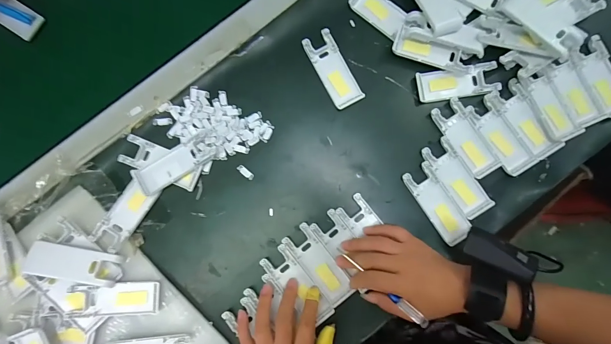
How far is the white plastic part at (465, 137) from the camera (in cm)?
41.9
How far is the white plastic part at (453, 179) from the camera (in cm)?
41.3
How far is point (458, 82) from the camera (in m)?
0.420
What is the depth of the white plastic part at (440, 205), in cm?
40.9
